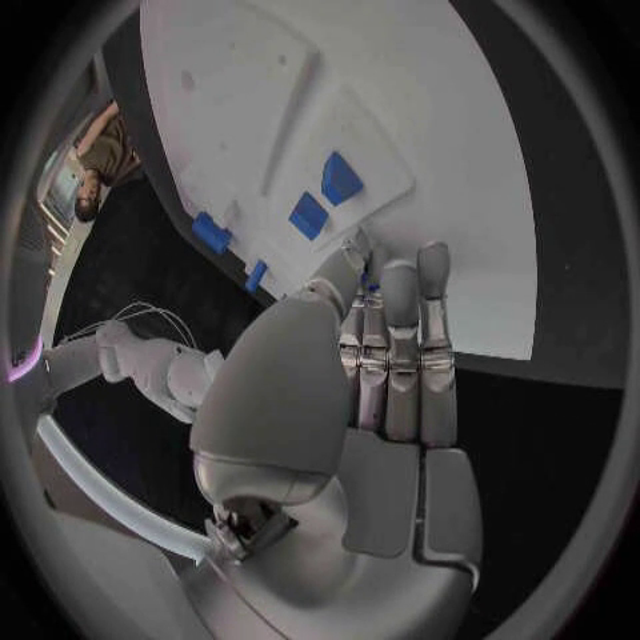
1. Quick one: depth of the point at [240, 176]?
Roughly 131 millimeters from the viewpoint.
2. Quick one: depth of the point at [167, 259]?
Roughly 575 millimeters from the viewpoint.
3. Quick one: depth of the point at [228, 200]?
Roughly 170 millimeters from the viewpoint.
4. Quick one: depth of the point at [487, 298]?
Roughly 100 millimeters from the viewpoint.
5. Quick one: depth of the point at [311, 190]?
Roughly 109 millimeters from the viewpoint.
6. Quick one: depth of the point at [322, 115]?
Roughly 67 millimeters from the viewpoint.
